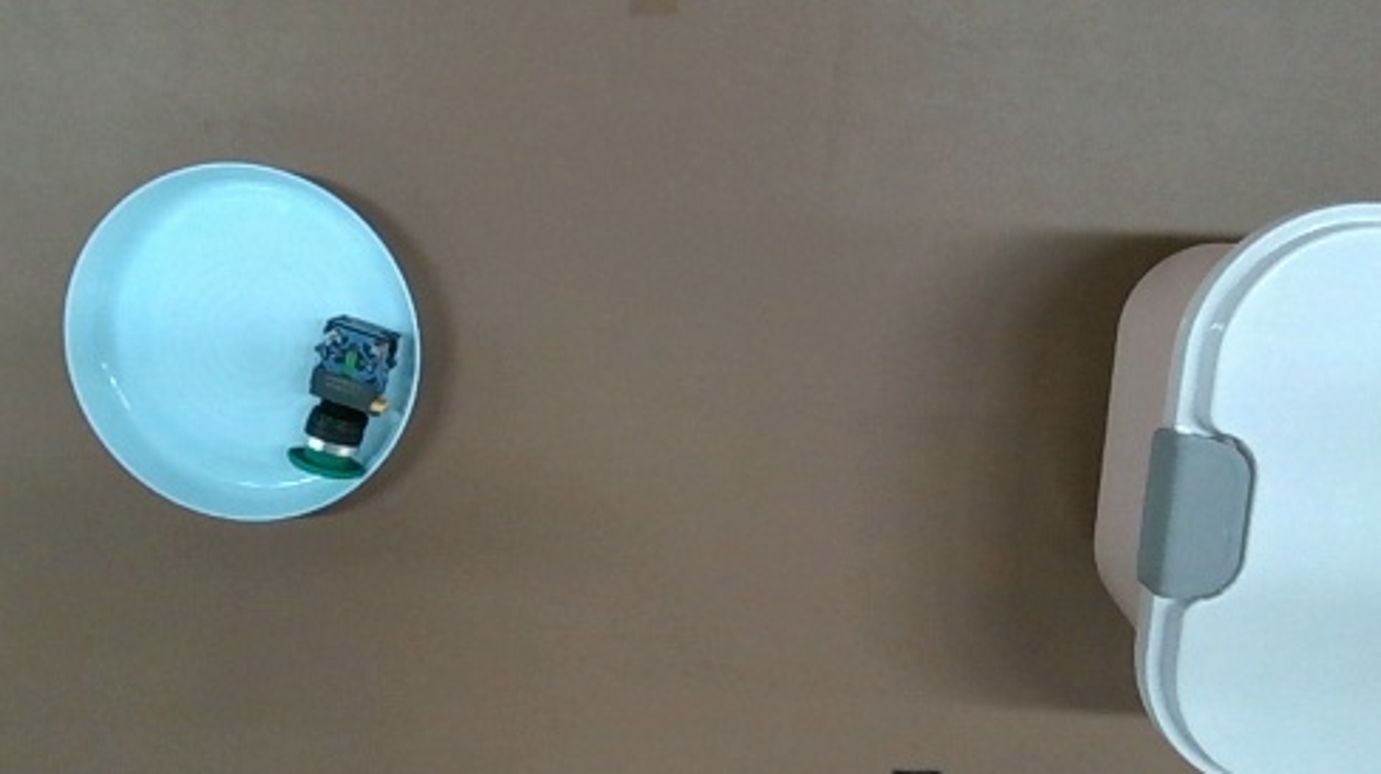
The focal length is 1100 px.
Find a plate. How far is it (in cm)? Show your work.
Location: (182, 296)
Endpoints: (63, 341), (421, 341)
Size in pixels = 421 - 63 = 358 px
True size: about 18.7 cm
Depth = focal length * true size / size in pixels = 1100 * 18.7 / 358 = 57.5 cm
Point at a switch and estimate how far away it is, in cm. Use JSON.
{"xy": [353, 395], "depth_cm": 54.7}
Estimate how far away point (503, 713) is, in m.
0.609
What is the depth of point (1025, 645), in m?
0.588
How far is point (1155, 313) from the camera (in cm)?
47.0
